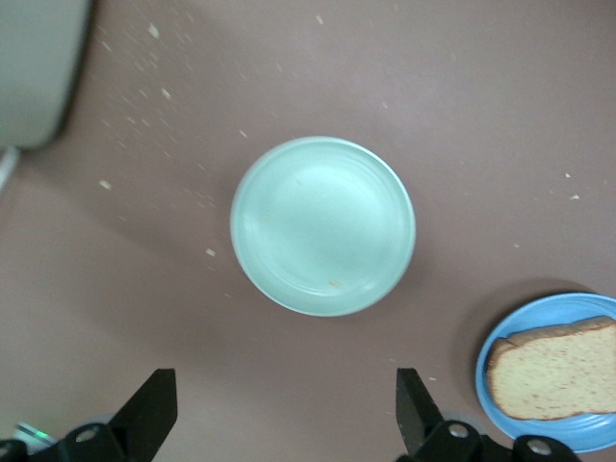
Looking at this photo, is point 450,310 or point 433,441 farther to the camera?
point 450,310

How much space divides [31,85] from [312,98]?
279mm

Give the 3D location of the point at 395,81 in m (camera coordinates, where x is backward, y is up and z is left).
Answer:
(-0.383, 0.158, -0.087)

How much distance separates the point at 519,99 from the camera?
37.2 centimetres

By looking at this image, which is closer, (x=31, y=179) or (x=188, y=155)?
(x=188, y=155)

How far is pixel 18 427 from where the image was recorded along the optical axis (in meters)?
0.559

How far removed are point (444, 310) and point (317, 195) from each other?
0.653ft

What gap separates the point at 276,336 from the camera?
469 millimetres

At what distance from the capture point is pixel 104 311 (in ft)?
1.614

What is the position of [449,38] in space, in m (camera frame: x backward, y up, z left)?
(-0.368, 0.196, -0.137)

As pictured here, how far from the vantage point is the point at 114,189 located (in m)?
0.449

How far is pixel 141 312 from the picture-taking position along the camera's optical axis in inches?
19.10

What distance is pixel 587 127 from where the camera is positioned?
370 millimetres

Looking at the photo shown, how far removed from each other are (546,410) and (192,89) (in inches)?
21.21

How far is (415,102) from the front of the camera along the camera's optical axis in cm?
38.5

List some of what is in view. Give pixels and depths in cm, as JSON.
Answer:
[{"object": "plate", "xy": [578, 307], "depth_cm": 40.3}]

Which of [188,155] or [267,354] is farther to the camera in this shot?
[267,354]

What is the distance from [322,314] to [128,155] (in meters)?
0.295
